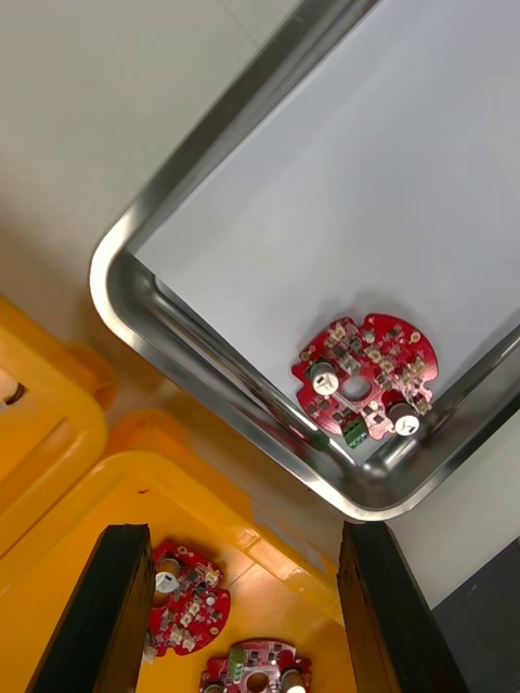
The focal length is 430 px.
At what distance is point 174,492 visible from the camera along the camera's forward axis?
0.22 m

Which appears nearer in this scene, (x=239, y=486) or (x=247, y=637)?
(x=239, y=486)

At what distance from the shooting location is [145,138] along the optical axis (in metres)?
0.23

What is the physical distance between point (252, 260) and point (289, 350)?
0.06 metres

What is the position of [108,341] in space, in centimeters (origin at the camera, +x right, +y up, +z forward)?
(-8.6, -0.3, 26.1)

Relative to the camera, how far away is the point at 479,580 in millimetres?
349

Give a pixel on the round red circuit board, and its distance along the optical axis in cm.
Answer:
(366,375), 27.5 cm

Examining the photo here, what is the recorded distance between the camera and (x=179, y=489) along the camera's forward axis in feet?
0.71

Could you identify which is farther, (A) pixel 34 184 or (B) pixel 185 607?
(B) pixel 185 607

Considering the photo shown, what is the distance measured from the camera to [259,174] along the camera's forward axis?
0.24 metres

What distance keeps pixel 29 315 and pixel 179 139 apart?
0.13 m

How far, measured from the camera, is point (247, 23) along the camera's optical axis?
0.23 m

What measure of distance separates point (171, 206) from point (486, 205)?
0.19 metres

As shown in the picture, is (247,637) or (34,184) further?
(247,637)

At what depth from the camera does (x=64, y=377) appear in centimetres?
19.4

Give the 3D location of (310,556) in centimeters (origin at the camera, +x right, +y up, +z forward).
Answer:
(3.9, -14.2, 27.3)

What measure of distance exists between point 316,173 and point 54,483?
0.22 m

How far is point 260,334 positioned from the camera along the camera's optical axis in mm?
268
